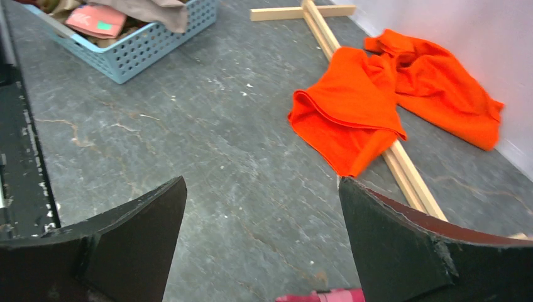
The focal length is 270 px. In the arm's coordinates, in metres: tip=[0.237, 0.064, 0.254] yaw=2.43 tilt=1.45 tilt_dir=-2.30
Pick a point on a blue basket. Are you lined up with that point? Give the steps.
Blue basket: pixel (120, 60)
Where the gripper would land if lowered straight down: (236, 264)
Gap right in the image ~ -0.211 m
Gap up in the image ~ 0.304 m
Image right, in the arm's axes = (cos(yaw), sin(yaw)) = (cos(2.43), sin(2.43)) = (-0.757, 0.653)
Image up, in the arm's axes = (-sin(yaw), cos(yaw)) = (-0.653, -0.757)
Move = gap right * image right + gap up * image up = -0.211 * (-0.757, 0.653) + 0.304 * (-0.653, -0.757) = (-0.039, -0.368) m
Target = tip + move = (0.237, 0.064) + (-0.039, -0.368) = (0.198, -0.304) m
Distance to move = sqrt((-0.039)**2 + (-0.368)**2) = 0.370 m
Lined up (within 0.02 m)? 0.370 >= 0.02, so no
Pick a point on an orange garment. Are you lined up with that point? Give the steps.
Orange garment: pixel (343, 116)
Where the gripper would land if lowered straight down: (236, 264)
Gap right in the image ~ 0.168 m
Gap up in the image ~ 0.233 m
Image right, in the arm's axes = (cos(yaw), sin(yaw)) = (cos(2.43), sin(2.43)) = (-0.757, 0.653)
Image up, in the arm's axes = (-sin(yaw), cos(yaw)) = (-0.653, -0.757)
Move = gap right * image right + gap up * image up = 0.168 * (-0.757, 0.653) + 0.233 * (-0.653, -0.757) = (-0.279, -0.067) m
Target = tip + move = (0.237, 0.064) + (-0.279, -0.067) = (-0.042, -0.003) m
Distance to move = sqrt((-0.279)**2 + (-0.067)**2) = 0.287 m
Lined up (within 0.02 m)? 0.287 >= 0.02, so no
